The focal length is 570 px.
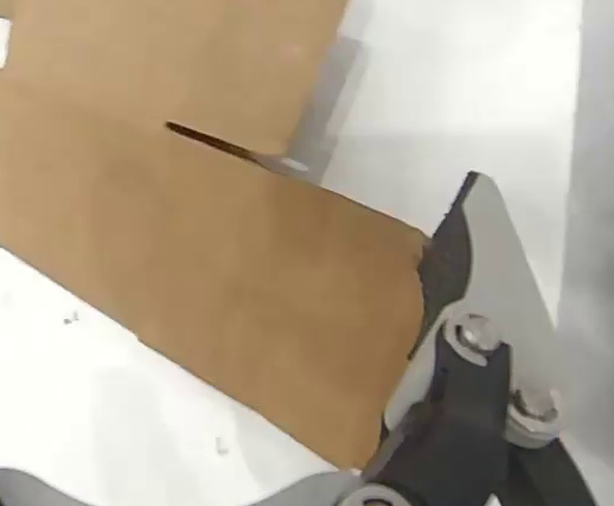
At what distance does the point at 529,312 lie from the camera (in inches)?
4.21

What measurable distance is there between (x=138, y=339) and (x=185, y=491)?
51mm

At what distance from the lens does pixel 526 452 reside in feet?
0.315

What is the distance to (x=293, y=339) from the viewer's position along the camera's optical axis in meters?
0.181

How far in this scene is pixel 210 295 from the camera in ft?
0.619

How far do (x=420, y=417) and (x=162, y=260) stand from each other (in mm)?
124

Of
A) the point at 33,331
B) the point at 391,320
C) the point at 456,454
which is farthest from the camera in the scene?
the point at 33,331

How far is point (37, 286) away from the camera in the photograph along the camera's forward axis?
21.9 centimetres

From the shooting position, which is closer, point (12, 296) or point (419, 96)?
point (419, 96)

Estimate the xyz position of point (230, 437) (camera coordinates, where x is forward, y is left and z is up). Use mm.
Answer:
(195, 25, -60)

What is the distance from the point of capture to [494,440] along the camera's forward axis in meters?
0.086

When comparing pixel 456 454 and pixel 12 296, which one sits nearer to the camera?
pixel 456 454

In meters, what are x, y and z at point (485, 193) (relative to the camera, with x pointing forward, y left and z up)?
(0.124, -0.035, 0.012)

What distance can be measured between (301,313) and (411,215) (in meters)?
0.045

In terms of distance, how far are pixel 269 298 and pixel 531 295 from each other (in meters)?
0.087

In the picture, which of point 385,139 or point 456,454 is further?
point 385,139

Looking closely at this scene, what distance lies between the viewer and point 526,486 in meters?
0.094

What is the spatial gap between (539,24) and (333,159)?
0.072 meters

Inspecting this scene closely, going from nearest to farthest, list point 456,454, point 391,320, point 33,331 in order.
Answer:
point 456,454 < point 391,320 < point 33,331

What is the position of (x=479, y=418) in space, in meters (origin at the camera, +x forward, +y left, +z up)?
(0.087, -0.022, -0.022)

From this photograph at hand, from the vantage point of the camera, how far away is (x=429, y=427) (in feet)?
0.277

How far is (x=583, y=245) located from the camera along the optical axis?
0.173 m

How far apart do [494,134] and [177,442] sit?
5.56 inches
